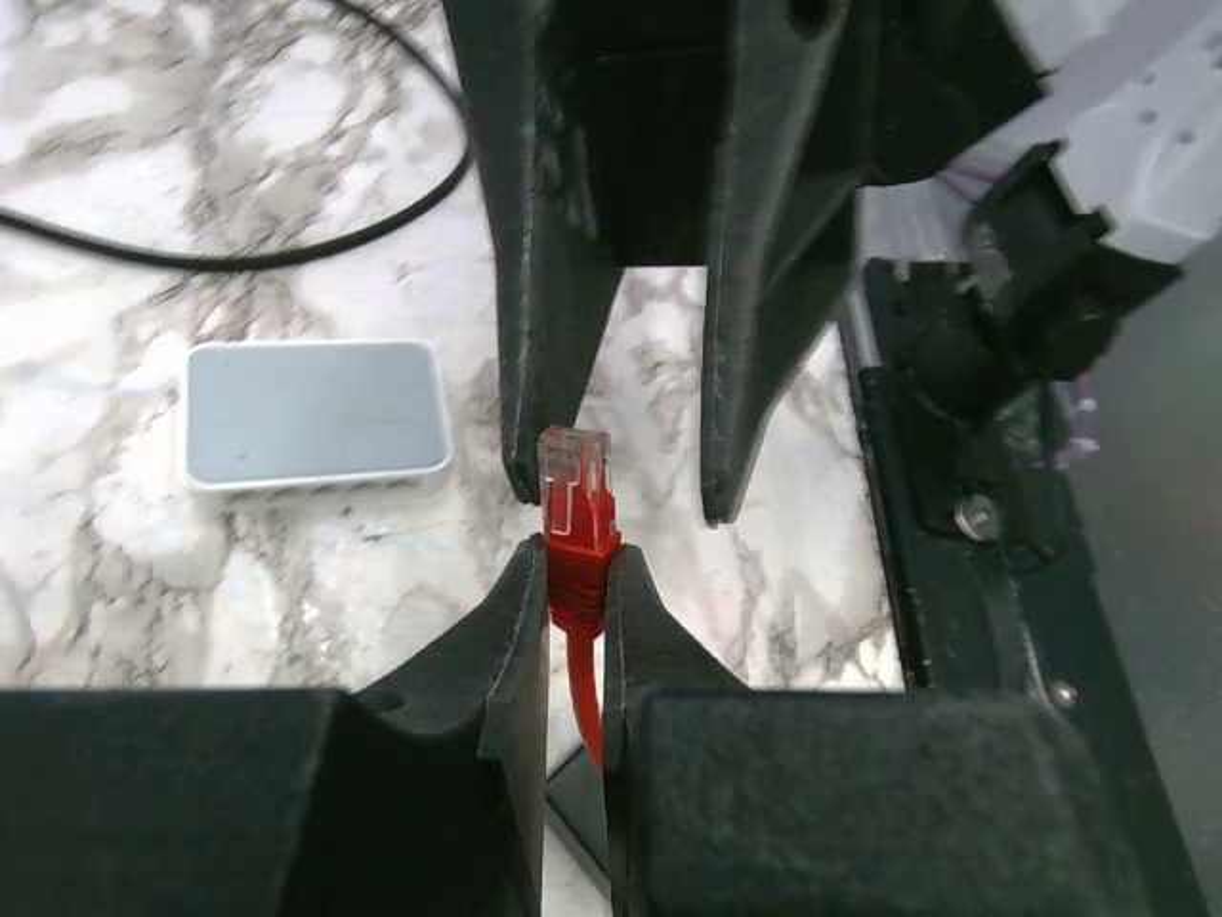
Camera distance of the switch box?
30.9 cm.

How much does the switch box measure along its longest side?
10.3 cm.

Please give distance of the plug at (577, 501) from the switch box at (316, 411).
21.3 cm.

